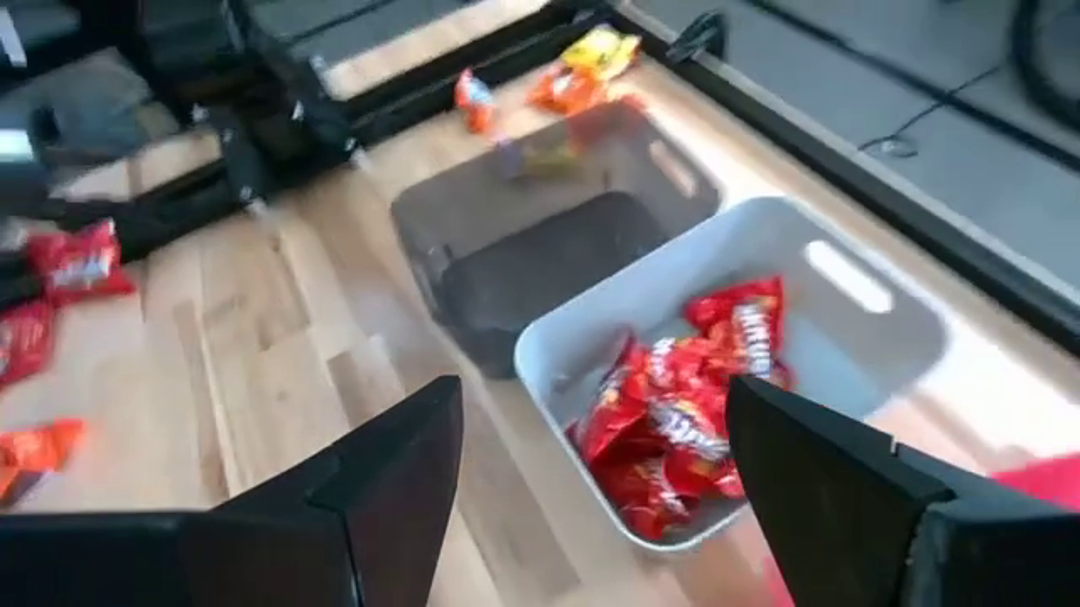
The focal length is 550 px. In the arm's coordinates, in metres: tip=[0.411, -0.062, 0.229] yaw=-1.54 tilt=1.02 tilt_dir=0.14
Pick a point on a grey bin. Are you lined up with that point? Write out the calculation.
Grey bin: pixel (856, 354)
Where the gripper would land if it went straight down: (646, 602)
Error right in the picture ≈ 0.140 m
Error up in the picture ≈ 0.129 m
Picture right, in the arm's axes = (cos(yaw), sin(yaw)) = (cos(-1.54), sin(-1.54)) = (0.031, -1.000)
Picture up, in the arm's axes = (-sin(yaw), cos(yaw)) = (1.000, 0.031)
Move = error right × picture right + error up × picture up = 0.140 × (0.031, -1.000) + 0.129 × (1.000, 0.031) = (0.133, -0.136) m
New position = tip + move = (0.411, -0.062) + (0.133, -0.136) = (0.544, -0.198) m
Distance to move = √(0.133² + (-0.136)²) = 0.190 m
Lined up (within 0.02 m)? 0.190 ≥ 0.02, so no
